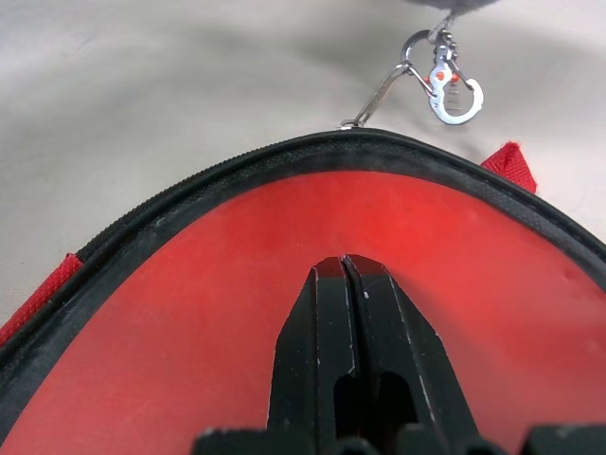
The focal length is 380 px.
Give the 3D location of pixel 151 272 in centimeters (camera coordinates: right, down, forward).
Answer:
(-4.0, 1.2, 10.2)

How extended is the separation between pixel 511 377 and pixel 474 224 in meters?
0.04

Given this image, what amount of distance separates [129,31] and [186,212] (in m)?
0.15

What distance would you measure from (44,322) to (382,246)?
0.09 m

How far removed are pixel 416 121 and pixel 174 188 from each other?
105mm

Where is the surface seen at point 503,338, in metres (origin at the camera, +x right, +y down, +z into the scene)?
(0.055, 0.030, 0.100)

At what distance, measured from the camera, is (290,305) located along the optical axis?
0.325 feet

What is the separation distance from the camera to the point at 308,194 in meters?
0.12

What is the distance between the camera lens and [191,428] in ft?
0.28

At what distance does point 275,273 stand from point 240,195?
26 millimetres

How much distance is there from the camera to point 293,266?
0.344 ft

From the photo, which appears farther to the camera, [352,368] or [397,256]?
[397,256]

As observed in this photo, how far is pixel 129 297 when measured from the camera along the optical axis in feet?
0.32

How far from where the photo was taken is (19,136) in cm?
16.0

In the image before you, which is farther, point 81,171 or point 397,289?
point 81,171

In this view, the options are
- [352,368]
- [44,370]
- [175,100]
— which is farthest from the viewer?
[175,100]

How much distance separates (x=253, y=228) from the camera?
109 millimetres

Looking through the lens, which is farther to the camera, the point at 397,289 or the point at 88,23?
the point at 88,23

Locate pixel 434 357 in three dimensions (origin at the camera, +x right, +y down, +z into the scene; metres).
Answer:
(0.024, 0.023, 0.064)

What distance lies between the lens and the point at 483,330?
10.1 cm

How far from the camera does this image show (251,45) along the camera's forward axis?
19.2cm

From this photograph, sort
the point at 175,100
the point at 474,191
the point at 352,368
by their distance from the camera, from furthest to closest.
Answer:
the point at 175,100
the point at 474,191
the point at 352,368

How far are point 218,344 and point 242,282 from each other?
17 millimetres
